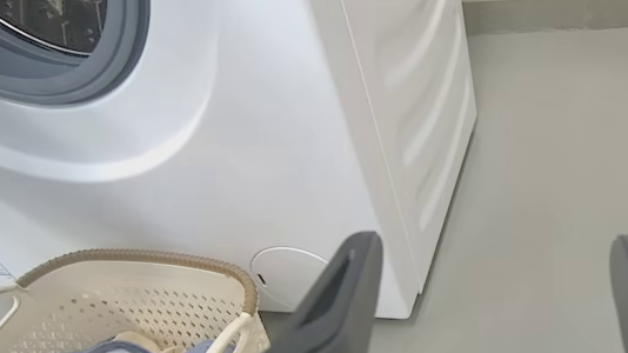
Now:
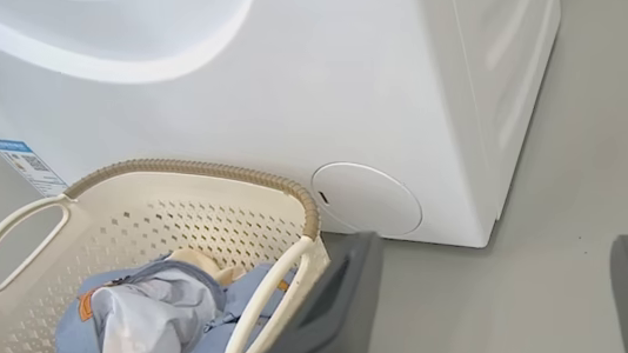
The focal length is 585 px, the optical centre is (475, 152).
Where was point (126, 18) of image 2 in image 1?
[91, 125]
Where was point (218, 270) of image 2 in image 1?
[160, 350]
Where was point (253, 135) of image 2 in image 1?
[199, 225]
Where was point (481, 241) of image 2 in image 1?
[405, 313]
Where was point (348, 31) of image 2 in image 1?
[285, 136]
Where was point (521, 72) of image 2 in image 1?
[439, 164]
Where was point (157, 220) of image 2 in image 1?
[102, 306]
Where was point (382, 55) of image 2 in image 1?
[313, 155]
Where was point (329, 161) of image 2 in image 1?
[267, 246]
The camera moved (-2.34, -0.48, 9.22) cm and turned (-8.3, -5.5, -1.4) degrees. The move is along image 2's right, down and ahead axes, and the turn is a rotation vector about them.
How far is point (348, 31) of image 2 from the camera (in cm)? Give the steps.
Same point in image 1: (285, 136)
Lens distortion: small
Without the rotation = (285, 136) rotated by (8.3, 5.5, 1.4) degrees = (345, 48)
Shift in y = 48 - 31 = 17 px
Pixels from centre = 48 - 152 = -104 px
Depth = (focal length * move down - pixels from centre * move ahead) / shift = (585 * (-0.48) - (-104) * 9.22) / 17 = (-280.8 - (-958.88)) / 17 = 678.08 / 17 = 39.9 cm
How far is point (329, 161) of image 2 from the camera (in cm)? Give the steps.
Same point in image 1: (267, 246)
Lens distortion: small
Without the rotation = (267, 246) rotated by (8.3, 5.5, 1.4) degrees = (329, 155)
Shift in y = 155 - 161 = -6 px, too small to triangulate
Depth ≈ 50.3 cm
